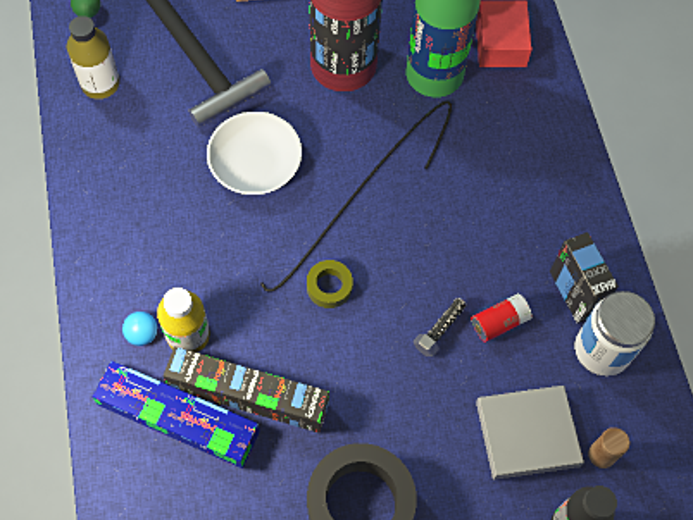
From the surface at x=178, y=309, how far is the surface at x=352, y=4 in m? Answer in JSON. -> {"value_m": 0.4}
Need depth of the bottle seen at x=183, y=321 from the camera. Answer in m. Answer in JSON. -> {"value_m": 1.2}
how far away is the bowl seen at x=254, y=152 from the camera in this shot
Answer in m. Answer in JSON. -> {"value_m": 1.4}
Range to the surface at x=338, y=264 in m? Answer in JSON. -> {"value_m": 1.3}
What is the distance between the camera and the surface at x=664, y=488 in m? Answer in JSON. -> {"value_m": 1.2}
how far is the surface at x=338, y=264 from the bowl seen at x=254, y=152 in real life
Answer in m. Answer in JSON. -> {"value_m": 0.2}
